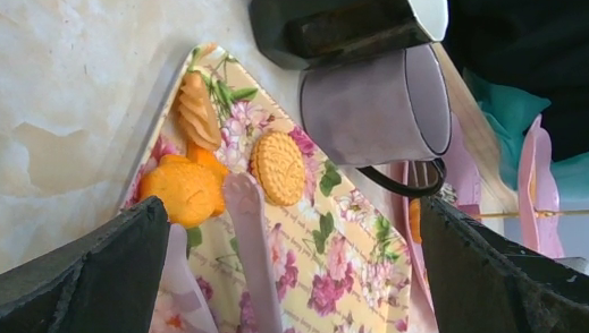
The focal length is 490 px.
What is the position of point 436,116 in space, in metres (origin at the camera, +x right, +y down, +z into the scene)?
(0.108, -0.038, 0.371)

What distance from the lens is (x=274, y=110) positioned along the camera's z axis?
1.033ft

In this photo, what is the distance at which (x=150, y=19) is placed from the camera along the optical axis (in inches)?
10.03

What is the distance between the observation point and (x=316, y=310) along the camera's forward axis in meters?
0.336

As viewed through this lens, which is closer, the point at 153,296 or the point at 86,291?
the point at 86,291

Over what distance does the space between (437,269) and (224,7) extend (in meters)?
0.231

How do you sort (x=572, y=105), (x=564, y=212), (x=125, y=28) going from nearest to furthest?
1. (x=125, y=28)
2. (x=564, y=212)
3. (x=572, y=105)

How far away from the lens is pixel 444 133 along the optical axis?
14.38 inches

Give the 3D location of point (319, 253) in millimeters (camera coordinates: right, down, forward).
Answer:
(18, 61, 349)

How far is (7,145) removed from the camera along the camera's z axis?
0.187 meters

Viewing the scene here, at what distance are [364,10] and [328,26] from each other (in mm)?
27

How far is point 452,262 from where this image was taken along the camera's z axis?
0.119m

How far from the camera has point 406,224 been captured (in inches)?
18.38

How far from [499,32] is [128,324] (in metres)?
0.597

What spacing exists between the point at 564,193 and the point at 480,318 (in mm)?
591

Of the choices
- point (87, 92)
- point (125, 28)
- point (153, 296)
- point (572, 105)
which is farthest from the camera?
point (572, 105)

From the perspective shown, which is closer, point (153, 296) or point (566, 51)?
point (153, 296)

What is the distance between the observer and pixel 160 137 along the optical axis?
0.811ft

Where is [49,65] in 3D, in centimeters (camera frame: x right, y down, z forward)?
(-10.4, -4.3, 20.5)

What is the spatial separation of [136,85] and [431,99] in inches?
8.89

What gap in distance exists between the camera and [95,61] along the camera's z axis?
0.735 feet

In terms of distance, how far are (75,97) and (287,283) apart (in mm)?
172

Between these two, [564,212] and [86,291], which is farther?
[564,212]
